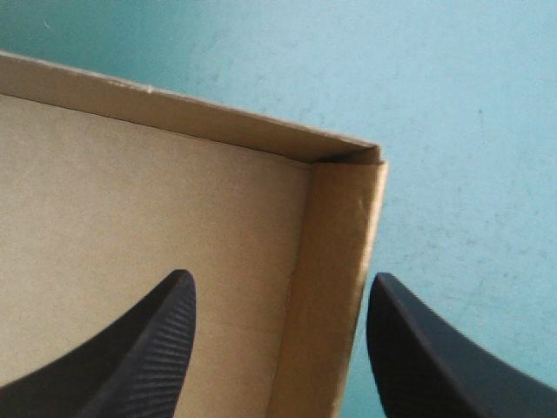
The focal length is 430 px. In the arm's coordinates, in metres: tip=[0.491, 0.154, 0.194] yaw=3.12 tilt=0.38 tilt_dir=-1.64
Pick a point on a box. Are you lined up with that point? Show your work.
Box: pixel (132, 183)
Spot straight below the gripper: (275, 252)
Error right in the picture: about -0.074 m
Error up in the picture: about 0.033 m
Picture right, in the arm's axes = (cos(yaw), sin(yaw)) = (cos(3.12), sin(3.12)) = (-1.000, 0.022)
Picture up, in the arm's axes = (-sin(yaw), cos(yaw)) = (-0.022, -1.000)
Move = error right * picture right + error up * picture up = -0.074 * (-1.000, 0.022) + 0.033 * (-0.022, -1.000) = (0.073, -0.035) m
Goal = tip + move = (0.491, 0.154) + (0.073, -0.035) = (0.564, 0.119) m
Distance to move = sqrt(0.073^2 + (-0.035)^2) = 0.081 m
Lined up (within 0.02 m)? 0.081 >= 0.02, so no
